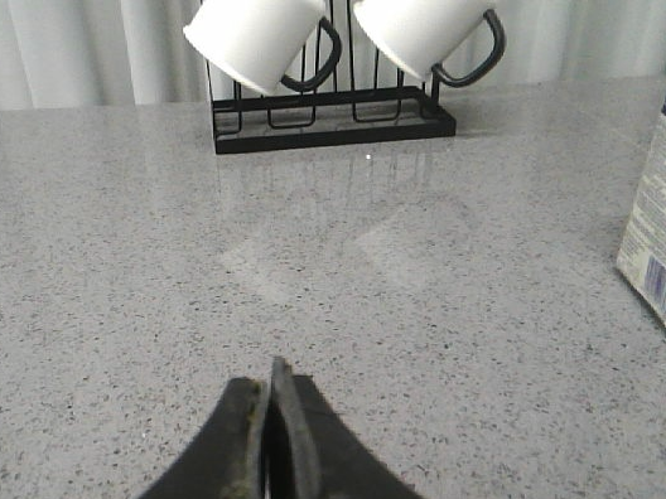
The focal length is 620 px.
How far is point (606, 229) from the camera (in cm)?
41.6
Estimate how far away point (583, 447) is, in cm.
25.5
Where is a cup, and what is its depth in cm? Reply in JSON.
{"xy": [252, 38], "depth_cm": 48.8}
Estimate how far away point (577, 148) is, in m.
0.550
